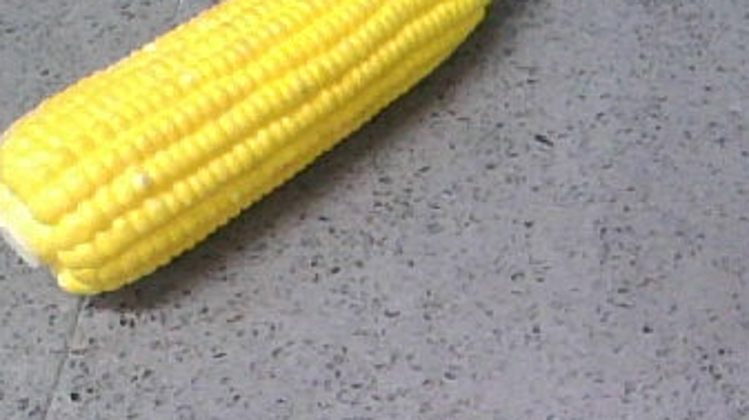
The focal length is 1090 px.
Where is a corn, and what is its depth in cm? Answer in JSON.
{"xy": [138, 161], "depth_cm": 27.2}
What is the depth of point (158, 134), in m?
0.275
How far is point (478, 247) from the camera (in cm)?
31.1
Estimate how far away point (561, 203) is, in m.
0.321
